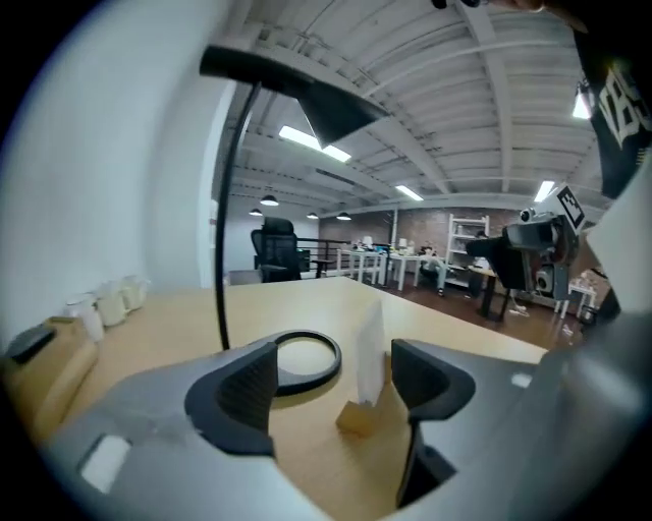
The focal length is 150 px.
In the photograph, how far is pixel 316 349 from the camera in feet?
0.867

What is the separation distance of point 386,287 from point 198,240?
11.121 ft

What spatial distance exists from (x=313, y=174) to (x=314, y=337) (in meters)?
4.153

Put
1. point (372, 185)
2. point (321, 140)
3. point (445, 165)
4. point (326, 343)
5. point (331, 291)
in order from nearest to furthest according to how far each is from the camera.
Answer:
point (321, 140), point (326, 343), point (331, 291), point (445, 165), point (372, 185)

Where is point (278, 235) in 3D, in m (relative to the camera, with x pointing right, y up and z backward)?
(-0.470, 0.281, -1.392)

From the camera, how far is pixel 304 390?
17.8 centimetres

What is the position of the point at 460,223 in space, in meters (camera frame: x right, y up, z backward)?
(3.526, 1.132, -3.321)

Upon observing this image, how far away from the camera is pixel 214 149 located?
0.850 m

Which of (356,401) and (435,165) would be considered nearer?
(356,401)

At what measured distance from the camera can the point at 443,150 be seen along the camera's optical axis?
2108 mm

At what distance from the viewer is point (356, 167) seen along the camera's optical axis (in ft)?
11.658

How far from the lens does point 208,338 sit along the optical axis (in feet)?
0.782

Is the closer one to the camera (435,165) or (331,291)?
(331,291)

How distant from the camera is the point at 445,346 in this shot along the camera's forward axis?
272 millimetres

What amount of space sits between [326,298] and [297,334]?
0.791ft

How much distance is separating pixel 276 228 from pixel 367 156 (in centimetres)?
293.3

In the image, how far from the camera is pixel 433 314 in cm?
43.2
